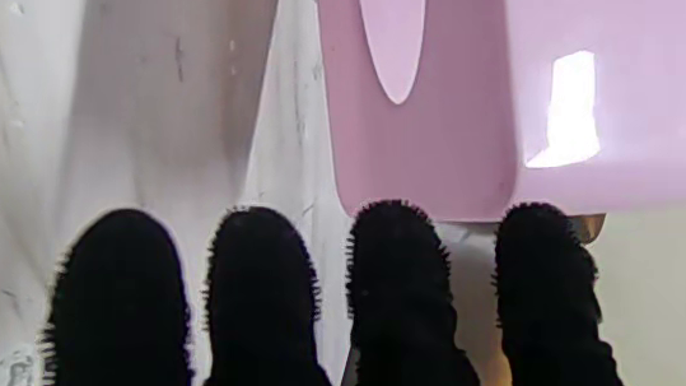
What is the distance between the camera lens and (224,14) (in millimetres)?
282

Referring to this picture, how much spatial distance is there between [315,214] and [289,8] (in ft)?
0.484

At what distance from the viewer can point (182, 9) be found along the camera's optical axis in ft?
0.841

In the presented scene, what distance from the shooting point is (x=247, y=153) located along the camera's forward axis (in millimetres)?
331

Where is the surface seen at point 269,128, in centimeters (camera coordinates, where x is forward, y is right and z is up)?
(34.5, -3.4, 3.0)

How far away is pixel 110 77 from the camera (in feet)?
0.754

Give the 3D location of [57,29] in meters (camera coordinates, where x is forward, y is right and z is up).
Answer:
(0.205, -0.076, 0.044)

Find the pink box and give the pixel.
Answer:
(517, 5)

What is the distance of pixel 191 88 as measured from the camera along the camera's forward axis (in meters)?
0.274

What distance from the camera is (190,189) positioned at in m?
0.292

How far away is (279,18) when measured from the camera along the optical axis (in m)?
0.327

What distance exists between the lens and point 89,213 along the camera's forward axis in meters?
0.237
